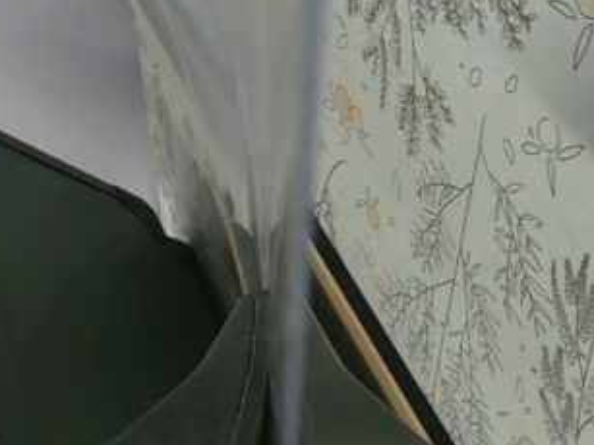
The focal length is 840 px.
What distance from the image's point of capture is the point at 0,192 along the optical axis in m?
0.464

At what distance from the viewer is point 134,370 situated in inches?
18.97

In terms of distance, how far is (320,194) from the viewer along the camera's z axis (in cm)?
34.5

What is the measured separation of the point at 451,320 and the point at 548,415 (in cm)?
4.8

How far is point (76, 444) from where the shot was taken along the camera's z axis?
390mm

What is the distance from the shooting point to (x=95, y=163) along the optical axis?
683mm

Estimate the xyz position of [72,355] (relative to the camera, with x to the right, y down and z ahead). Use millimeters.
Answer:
(-116, 68, 431)

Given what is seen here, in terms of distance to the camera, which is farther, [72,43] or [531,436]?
[72,43]

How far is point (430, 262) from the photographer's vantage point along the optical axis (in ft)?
0.885

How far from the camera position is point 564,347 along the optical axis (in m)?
0.213

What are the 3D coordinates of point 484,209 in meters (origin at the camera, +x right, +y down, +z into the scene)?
(0.051, -0.003, 0.228)

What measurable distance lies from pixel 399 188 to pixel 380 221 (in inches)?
1.06

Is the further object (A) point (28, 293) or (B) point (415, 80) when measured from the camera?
(A) point (28, 293)

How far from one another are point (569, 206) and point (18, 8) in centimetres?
46.1

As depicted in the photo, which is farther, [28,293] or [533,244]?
[28,293]

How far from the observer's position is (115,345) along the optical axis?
47.8 centimetres

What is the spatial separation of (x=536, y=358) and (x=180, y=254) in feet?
1.404
